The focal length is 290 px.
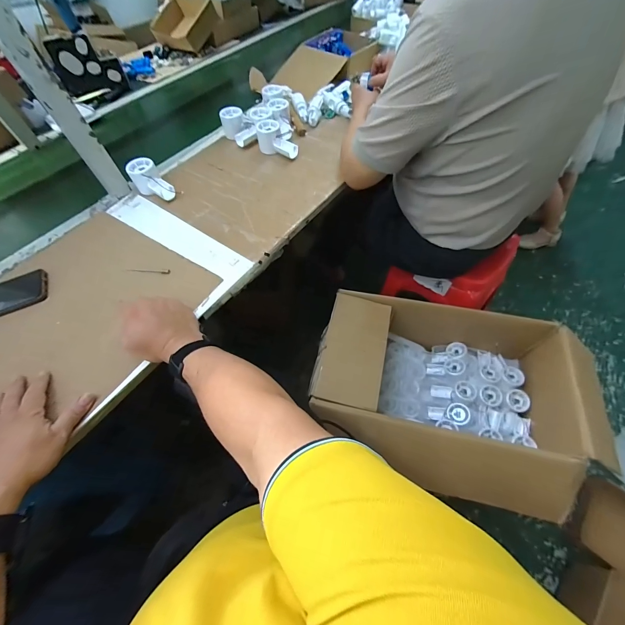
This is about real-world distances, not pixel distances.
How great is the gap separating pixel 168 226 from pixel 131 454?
552 mm

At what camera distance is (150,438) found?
0.739 meters

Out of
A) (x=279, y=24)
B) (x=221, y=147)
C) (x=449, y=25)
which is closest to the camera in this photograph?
(x=449, y=25)

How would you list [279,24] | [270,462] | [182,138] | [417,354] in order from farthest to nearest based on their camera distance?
[279,24]
[182,138]
[417,354]
[270,462]

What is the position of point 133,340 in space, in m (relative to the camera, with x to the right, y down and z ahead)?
(-0.262, 0.040, 0.426)

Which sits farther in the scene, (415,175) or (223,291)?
(415,175)

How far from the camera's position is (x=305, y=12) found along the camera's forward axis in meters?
1.425

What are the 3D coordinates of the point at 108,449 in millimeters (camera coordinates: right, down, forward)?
(-465, 311, 663)

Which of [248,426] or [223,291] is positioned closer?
[248,426]

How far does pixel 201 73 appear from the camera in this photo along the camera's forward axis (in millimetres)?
1154

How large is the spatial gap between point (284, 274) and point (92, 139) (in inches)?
30.16

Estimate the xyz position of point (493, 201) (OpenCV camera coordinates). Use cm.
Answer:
(33.6, -20.7, 54.1)

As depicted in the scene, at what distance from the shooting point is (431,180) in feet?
1.923

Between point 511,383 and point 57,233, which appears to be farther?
point 511,383

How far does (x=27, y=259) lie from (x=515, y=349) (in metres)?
1.226

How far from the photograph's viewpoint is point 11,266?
595mm

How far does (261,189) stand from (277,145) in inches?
6.05

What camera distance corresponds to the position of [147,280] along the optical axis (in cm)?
55.8

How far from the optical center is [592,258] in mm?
1514

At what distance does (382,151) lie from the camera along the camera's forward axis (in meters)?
0.520

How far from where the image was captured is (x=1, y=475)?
34.7 centimetres

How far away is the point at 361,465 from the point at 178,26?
172.2 centimetres

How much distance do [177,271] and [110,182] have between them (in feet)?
1.070
